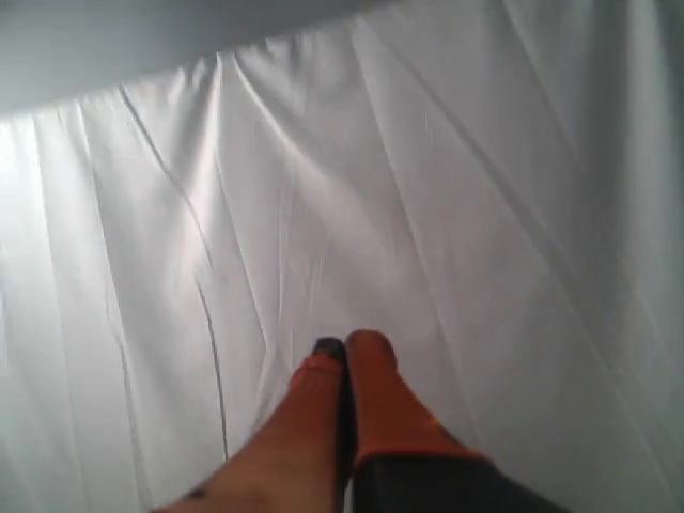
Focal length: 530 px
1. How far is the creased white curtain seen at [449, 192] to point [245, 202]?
The straight-line distance between the creased white curtain seen at [449, 192] and point [245, 202] is 319 mm.
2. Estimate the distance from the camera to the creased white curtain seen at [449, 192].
The z-distance from the camera to the creased white curtain seen at [449, 192] is 794 mm.
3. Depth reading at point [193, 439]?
The distance between the camera and point [193, 439] comes out to 856 mm.
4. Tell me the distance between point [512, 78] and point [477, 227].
The distance of point [512, 78] from point [477, 227] is about 216 mm.
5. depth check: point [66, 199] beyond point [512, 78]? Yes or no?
Yes.
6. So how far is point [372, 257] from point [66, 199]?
The segment joining point [372, 257] and point [66, 199] has a length of 505 mm.
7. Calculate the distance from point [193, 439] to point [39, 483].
The distance of point [193, 439] from point [39, 483] is about 289 mm.
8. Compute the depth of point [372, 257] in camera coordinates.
The estimated depth of point [372, 257] from the camera is 811 mm.
